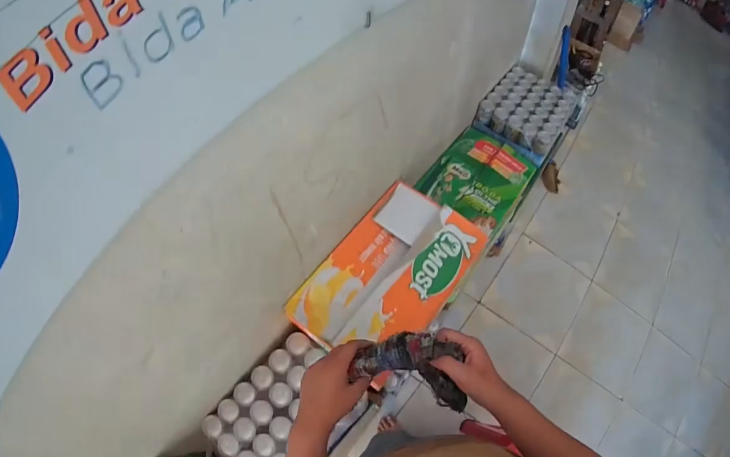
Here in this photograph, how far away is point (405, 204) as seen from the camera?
0.88 meters

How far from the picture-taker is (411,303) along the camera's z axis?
30.91 inches

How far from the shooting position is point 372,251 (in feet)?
2.78

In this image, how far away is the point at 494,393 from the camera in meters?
0.41

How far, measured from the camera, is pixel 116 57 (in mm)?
210

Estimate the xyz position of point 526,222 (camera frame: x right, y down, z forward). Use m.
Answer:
(0.729, -0.030, 1.599)

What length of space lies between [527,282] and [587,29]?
143.0cm

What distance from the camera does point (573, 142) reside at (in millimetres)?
1824

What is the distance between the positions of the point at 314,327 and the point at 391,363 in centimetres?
34.0

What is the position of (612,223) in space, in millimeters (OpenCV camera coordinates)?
(1208, -32, 1553)

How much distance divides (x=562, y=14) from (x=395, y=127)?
33.35 inches

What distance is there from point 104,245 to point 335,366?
12.31 inches

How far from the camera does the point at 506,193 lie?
103.6 centimetres

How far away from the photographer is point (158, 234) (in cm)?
36.6

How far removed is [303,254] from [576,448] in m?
0.59

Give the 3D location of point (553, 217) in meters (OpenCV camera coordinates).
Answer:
(0.880, -0.056, 1.612)

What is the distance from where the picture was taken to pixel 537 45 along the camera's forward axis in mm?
1175
